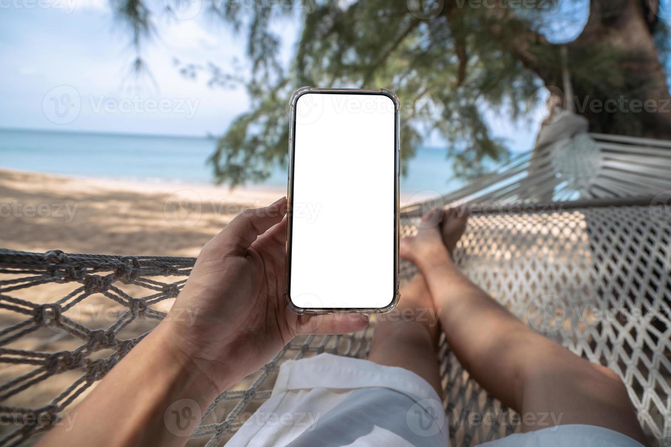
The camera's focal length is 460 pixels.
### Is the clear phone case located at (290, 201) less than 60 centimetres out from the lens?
Yes

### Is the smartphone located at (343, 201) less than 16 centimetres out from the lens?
No

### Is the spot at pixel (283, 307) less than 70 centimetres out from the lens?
Yes

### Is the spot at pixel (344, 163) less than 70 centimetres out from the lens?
Yes

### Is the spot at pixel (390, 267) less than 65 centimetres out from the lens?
Yes

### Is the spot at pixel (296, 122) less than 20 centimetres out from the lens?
No

